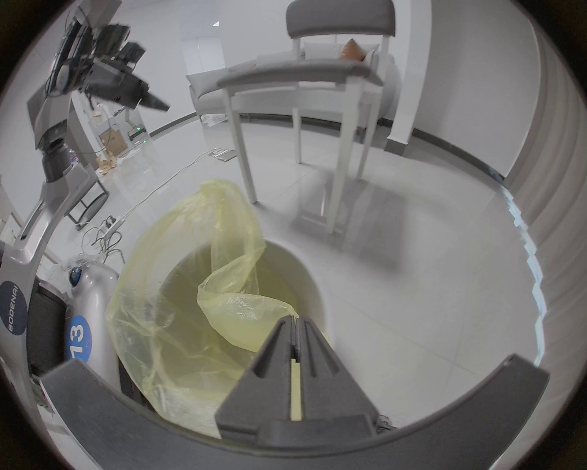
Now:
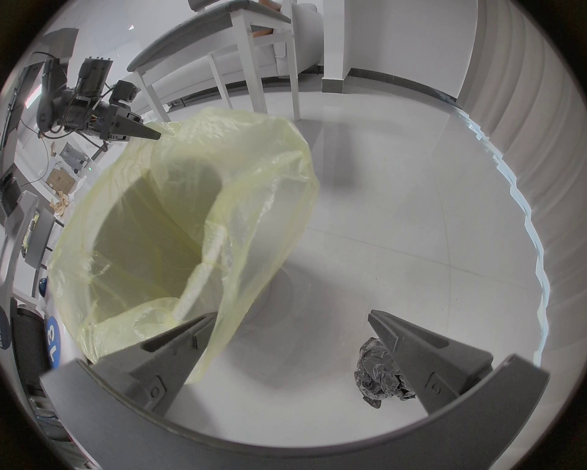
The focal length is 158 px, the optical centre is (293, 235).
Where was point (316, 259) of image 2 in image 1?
[347, 334]
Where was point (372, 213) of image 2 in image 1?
[405, 302]
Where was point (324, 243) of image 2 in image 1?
[358, 321]
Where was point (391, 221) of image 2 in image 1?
[418, 314]
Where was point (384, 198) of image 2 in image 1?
[419, 289]
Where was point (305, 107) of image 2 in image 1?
[366, 165]
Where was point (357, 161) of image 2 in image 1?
[404, 244]
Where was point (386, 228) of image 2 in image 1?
[413, 320]
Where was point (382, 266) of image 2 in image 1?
[399, 353]
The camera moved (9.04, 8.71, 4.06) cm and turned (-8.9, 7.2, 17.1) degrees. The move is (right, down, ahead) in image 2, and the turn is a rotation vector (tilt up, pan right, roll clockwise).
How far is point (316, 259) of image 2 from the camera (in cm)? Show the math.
Same point in image 1: (347, 334)
Lens distortion: too large to triangulate
Estimated depth ≈ 32.9 cm
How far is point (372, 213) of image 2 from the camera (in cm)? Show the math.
Same point in image 1: (405, 302)
Lens distortion: too large to triangulate
Estimated depth ≈ 36.7 cm
